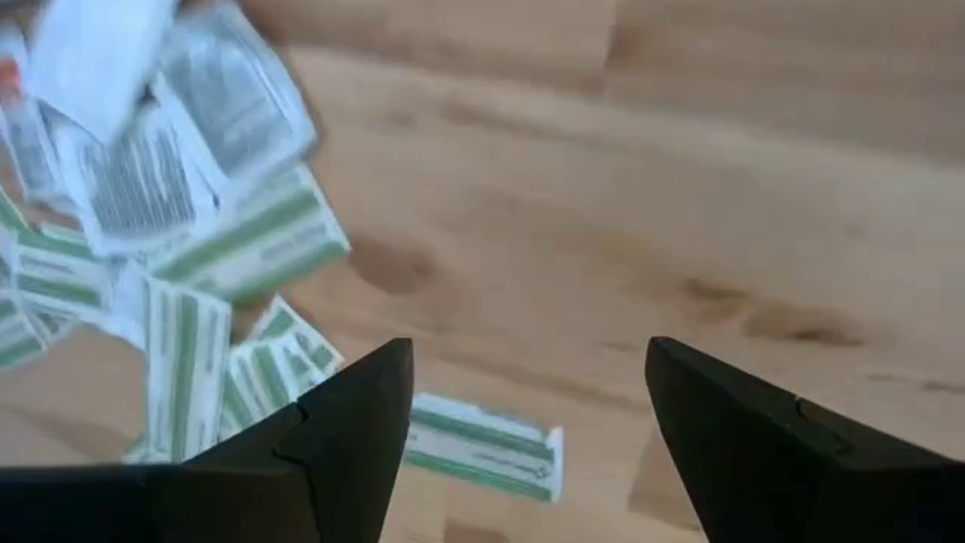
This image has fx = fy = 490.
In the gripper's frame of reference, is the white printed packet @ [226, 91] up or down from the jaws' axis, and how much?
=> up 55 millimeters
Operator check: the white printed packet @ [226, 91] left or right of TCP?
=> left
Is the white printed packet @ [226, 91] still farther away than 170 millimeters along the line the tool tip is pointing? Write 1 for yes and 0 for no.
=> 0
